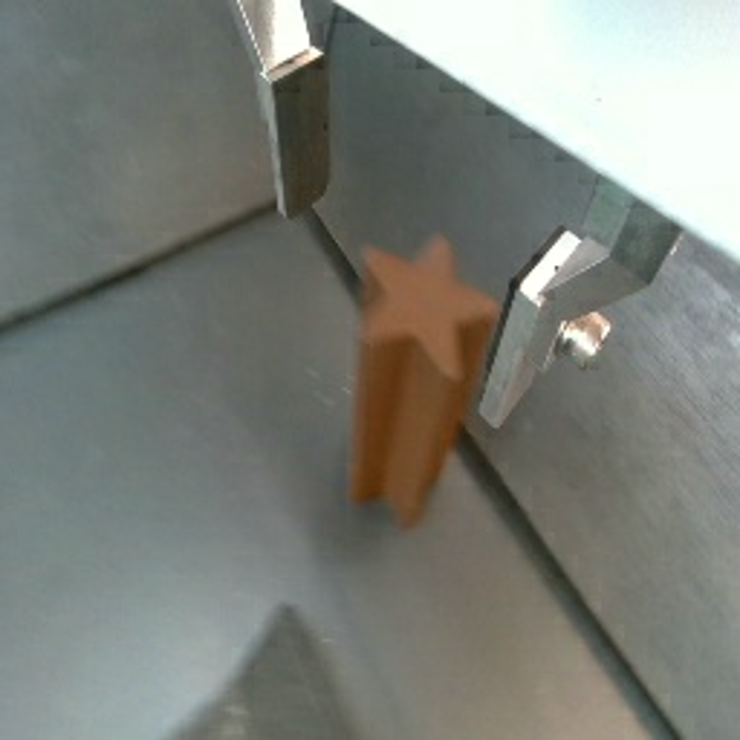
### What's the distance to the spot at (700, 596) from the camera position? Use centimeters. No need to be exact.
The spot at (700, 596) lies at roughly 19 cm from the camera.

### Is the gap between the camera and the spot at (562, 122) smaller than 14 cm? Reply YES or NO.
YES

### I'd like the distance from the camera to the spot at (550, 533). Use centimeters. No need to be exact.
The spot at (550, 533) has a depth from the camera of 22 cm.

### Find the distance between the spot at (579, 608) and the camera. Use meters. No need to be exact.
The spot at (579, 608) has a depth from the camera of 0.22 m.

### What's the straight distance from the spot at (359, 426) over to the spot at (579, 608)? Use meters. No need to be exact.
distance from the spot at (359, 426) to the spot at (579, 608) is roughly 0.13 m

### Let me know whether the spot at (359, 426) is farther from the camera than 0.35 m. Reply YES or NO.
NO

